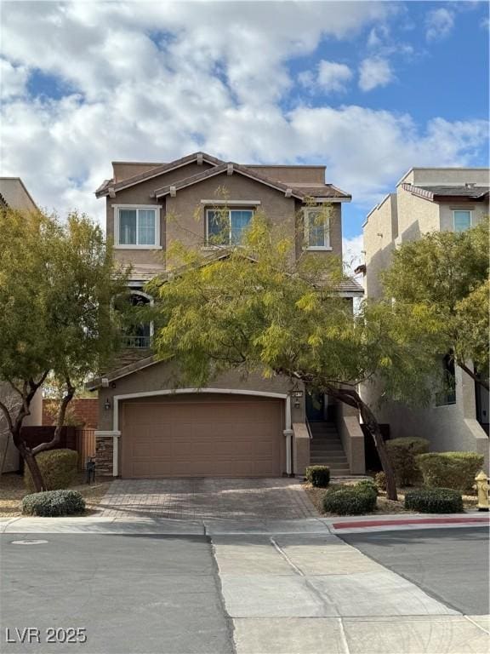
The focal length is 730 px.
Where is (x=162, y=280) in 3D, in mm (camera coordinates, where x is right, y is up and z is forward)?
(-1946, 1099, 17406)

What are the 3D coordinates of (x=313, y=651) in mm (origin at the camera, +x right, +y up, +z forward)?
(638, -3024, 6844)

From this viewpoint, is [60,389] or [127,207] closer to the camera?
[60,389]

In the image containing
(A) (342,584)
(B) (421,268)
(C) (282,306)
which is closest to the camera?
(A) (342,584)

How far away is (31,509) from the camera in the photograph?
16203 millimetres

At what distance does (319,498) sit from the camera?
18.3 metres

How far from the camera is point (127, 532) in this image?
14.5 meters

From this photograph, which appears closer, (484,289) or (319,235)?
(484,289)

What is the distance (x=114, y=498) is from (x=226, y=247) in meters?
7.07

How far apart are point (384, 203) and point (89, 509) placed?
1740 centimetres

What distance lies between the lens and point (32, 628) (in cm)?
729

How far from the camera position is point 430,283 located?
1853 centimetres

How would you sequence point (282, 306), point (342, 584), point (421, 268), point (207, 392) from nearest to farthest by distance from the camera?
1. point (342, 584)
2. point (282, 306)
3. point (421, 268)
4. point (207, 392)

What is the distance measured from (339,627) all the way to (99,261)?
11580 millimetres

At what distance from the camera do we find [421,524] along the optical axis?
15.1 m

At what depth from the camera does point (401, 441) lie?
2111 centimetres

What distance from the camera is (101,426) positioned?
21812mm

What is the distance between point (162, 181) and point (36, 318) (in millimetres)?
10719

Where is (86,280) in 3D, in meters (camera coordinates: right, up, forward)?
(-3.64, 1.06, 16.83)

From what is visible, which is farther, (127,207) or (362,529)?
(127,207)

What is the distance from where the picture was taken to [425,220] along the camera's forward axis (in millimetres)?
24125

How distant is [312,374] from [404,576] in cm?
684

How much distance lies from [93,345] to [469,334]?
345 inches
